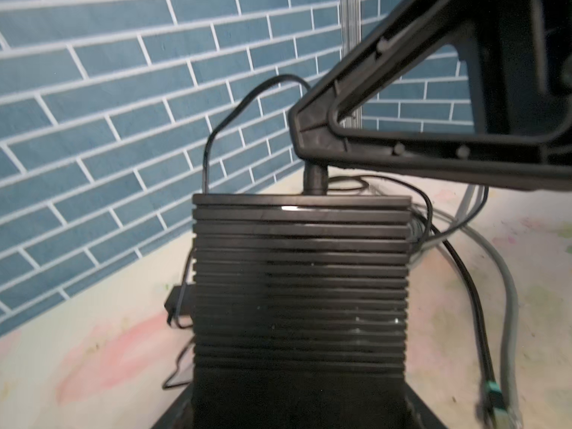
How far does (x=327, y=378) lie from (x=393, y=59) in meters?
0.086

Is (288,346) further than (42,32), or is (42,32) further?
(42,32)

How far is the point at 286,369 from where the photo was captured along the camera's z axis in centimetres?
7.2

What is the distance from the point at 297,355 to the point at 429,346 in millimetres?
223

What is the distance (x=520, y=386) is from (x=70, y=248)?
60.2cm

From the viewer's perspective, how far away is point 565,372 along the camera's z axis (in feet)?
0.626

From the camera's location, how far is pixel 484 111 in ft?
0.252

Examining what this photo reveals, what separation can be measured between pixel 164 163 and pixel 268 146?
233mm

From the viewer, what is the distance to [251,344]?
0.073 metres

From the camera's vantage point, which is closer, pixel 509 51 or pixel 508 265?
pixel 509 51

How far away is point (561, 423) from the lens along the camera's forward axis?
0.166 meters

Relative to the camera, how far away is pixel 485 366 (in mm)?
203

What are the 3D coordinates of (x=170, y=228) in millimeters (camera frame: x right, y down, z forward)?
(-234, 29, 521)

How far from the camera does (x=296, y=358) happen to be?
72mm

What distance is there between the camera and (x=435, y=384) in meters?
0.203

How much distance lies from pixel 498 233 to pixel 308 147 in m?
0.380

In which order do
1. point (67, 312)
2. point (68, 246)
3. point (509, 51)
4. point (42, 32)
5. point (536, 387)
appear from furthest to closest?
point (68, 246)
point (67, 312)
point (42, 32)
point (536, 387)
point (509, 51)

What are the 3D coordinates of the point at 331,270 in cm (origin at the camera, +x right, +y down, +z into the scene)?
(1.4, 1.6, 7.3)

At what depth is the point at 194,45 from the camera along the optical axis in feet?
1.541

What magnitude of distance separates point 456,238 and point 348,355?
347 mm

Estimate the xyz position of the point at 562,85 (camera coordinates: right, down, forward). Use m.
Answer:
(0.058, -0.025, 0.054)

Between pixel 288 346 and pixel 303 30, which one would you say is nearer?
pixel 288 346

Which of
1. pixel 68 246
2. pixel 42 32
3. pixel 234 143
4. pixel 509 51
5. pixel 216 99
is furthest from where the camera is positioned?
pixel 234 143
